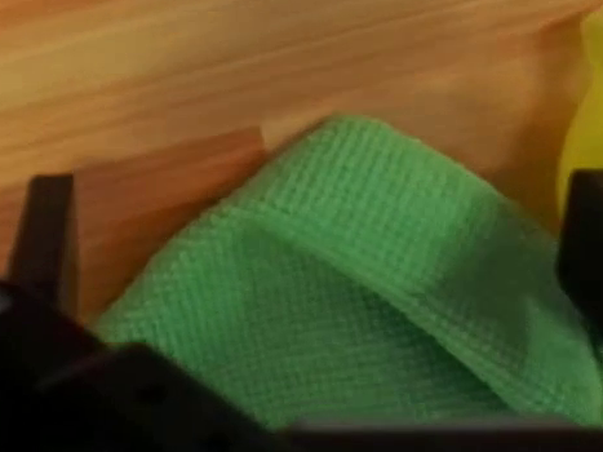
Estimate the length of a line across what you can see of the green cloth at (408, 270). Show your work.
True size ≈ 6.9 cm
Edge pixels: (142, 274), (553, 269)
Size in the image = √((553 − 142)² + (274 − 269)²) = 411 px
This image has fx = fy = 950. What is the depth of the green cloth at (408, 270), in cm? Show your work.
Distance from the camera = focal length × true size / size in the image = 950 × 6.9 / 411 = 15.9 cm
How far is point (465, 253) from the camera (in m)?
0.155
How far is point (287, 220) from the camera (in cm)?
15.6
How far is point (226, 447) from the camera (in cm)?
8.3
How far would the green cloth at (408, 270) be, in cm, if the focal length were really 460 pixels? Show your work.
Distance from the camera = focal length × true size / size in the image = 460 × 6.9 / 411 = 7.7 cm
